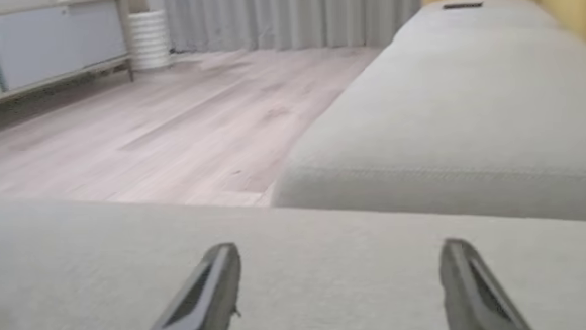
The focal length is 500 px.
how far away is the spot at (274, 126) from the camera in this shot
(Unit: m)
2.08

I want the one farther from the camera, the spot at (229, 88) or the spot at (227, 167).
spot at (229, 88)

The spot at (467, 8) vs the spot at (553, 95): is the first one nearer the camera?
No.

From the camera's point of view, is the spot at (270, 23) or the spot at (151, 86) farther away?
spot at (270, 23)

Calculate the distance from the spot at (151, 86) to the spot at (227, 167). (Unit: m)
1.63

